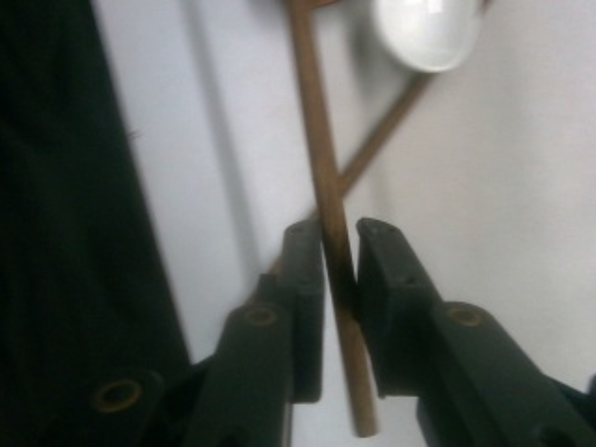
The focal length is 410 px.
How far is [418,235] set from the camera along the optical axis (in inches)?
6.91

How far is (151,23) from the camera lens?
155 mm

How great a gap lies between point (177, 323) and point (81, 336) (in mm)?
53

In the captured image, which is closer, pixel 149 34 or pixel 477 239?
pixel 149 34

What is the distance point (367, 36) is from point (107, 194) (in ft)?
0.434

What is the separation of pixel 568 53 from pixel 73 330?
25.8 cm

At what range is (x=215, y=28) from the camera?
0.520 ft

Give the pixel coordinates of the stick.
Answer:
[328,224]

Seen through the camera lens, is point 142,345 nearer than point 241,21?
No

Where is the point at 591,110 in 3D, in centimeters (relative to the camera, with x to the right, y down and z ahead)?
(13.6, -5.2, 18.4)

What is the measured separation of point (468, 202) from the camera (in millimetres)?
178

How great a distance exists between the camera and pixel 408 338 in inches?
2.82

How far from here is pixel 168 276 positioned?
0.161m

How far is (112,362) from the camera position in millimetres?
184

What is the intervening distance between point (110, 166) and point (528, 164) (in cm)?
18.9

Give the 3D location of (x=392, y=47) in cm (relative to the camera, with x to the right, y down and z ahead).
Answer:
(3.4, -6.4, 14.6)

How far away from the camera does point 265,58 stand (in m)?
0.162
